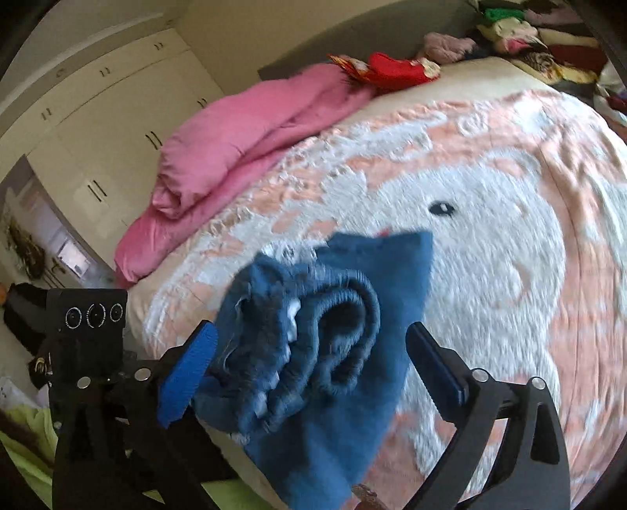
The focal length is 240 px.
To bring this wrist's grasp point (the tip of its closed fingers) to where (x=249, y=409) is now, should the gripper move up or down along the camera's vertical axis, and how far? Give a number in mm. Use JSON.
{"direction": "down", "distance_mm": 59}

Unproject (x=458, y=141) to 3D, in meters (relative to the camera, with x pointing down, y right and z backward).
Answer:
(-0.184, 0.231, -0.293)

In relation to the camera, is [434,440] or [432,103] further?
[432,103]

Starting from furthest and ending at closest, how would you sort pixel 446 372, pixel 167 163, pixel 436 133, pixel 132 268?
pixel 132 268 → pixel 167 163 → pixel 436 133 → pixel 446 372

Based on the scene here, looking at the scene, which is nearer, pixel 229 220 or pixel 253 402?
pixel 253 402

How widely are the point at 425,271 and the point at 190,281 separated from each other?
417mm

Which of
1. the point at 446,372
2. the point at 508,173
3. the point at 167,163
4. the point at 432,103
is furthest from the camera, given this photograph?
the point at 167,163

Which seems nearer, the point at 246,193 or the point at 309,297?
the point at 309,297

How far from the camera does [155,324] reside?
0.417 m

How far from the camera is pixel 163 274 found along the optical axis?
0.577 metres

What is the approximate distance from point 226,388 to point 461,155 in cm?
38.4

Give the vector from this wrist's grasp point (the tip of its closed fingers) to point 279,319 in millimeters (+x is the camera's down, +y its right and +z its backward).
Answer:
(1, -21, -14)

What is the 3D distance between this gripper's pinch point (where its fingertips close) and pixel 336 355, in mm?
34

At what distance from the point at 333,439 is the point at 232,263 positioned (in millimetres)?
316

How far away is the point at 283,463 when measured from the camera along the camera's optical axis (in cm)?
12.3

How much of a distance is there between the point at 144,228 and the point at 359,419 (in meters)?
0.774

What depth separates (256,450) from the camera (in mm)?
137

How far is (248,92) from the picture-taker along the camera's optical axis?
1.997 ft

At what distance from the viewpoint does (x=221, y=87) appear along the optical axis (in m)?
2.218

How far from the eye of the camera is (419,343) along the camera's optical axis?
92mm

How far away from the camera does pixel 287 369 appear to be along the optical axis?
138mm

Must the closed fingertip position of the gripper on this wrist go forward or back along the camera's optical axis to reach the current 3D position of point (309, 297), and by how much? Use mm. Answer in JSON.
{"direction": "forward", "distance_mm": 23}

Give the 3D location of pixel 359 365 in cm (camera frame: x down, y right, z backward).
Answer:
(7.0, 3.1, -14.3)

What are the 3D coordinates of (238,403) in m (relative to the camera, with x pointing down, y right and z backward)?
(0.096, -0.048, -0.132)

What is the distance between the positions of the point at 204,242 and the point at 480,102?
0.748 m

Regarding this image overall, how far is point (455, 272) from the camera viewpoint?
166mm

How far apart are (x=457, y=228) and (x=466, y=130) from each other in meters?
0.246
